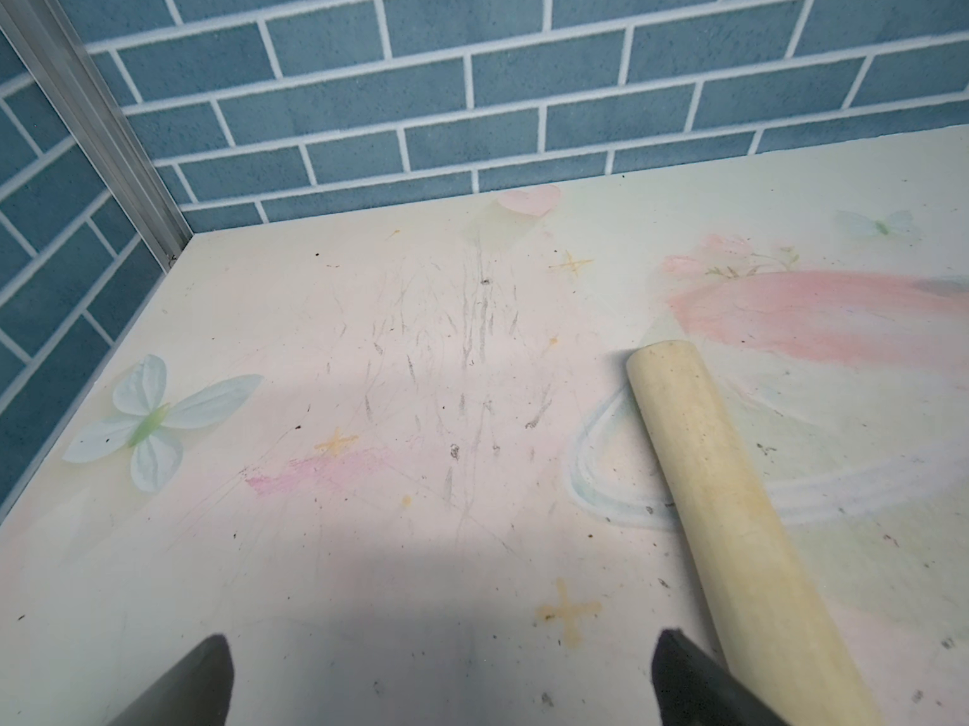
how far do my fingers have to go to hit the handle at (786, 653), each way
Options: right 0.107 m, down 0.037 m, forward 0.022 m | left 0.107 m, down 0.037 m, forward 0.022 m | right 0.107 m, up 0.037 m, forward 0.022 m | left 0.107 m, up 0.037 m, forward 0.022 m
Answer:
right 0.107 m, down 0.037 m, forward 0.022 m
